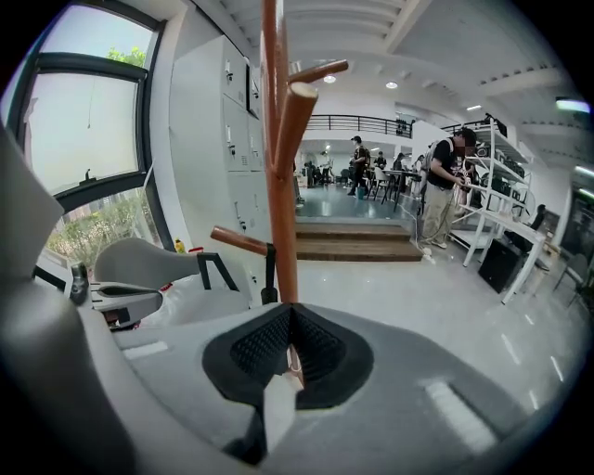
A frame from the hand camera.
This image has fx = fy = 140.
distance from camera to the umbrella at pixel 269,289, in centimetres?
Around 22 centimetres.

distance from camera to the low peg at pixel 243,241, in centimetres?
Around 17 centimetres.

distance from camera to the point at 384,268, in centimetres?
Around 130 centimetres.

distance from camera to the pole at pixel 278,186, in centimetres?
Around 15 centimetres.

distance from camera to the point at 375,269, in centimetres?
Around 131 centimetres.

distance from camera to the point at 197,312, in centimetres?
Around 49 centimetres.

